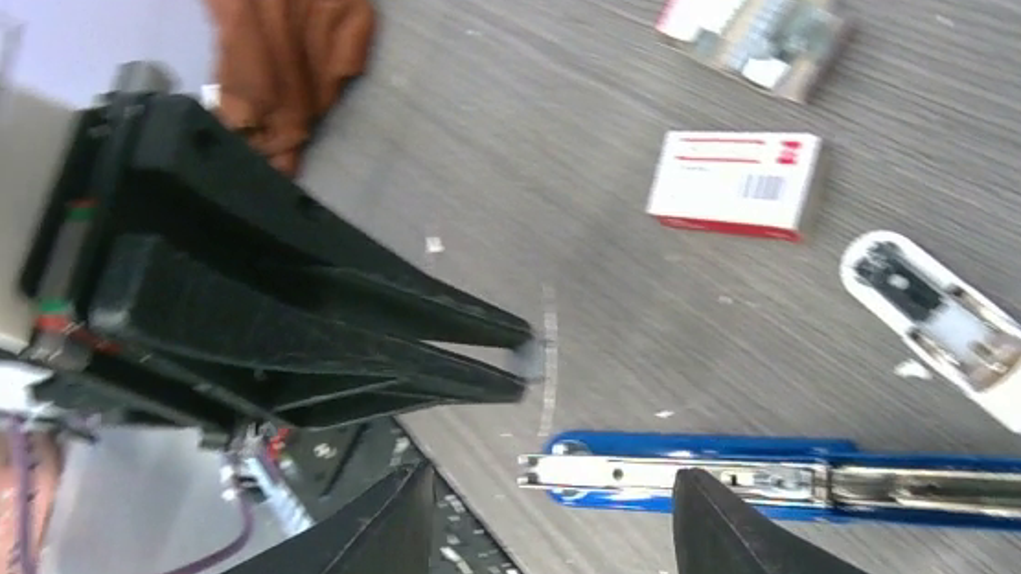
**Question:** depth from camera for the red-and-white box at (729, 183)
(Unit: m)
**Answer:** It's roughly 0.298 meters from the lens.

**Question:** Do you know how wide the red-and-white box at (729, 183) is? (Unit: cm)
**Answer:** My estimate is 4.1 centimeters.

